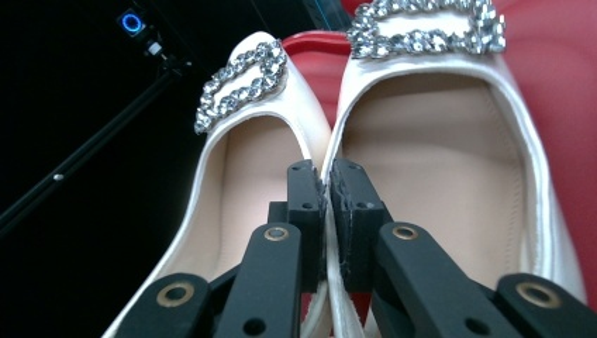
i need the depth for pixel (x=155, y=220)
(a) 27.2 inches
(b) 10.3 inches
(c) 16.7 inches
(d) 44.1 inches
d
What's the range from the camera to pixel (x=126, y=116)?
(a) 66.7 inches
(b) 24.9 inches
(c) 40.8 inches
c
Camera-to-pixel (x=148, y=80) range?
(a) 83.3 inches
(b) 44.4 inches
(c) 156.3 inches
b
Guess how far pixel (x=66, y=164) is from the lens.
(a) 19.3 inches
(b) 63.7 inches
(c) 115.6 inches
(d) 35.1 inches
d
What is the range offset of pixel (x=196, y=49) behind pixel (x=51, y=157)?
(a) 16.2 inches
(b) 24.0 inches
a
